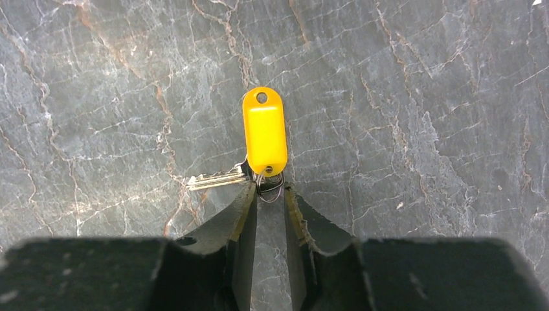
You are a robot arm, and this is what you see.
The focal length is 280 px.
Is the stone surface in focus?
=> Yes, the stone surface is fairly sharp, with its veins clearly visible.
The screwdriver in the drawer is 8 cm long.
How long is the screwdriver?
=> The screwdriver is 8 cm long.
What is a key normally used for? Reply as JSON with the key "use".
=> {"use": "opening and closing locks"}
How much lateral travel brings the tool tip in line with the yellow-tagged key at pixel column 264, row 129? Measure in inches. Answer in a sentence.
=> For the fingers to line up with the yellow-tagged key at pixel column 264, row 129, the hand should shift 0.1 in left.
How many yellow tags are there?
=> There is one yellow tag.
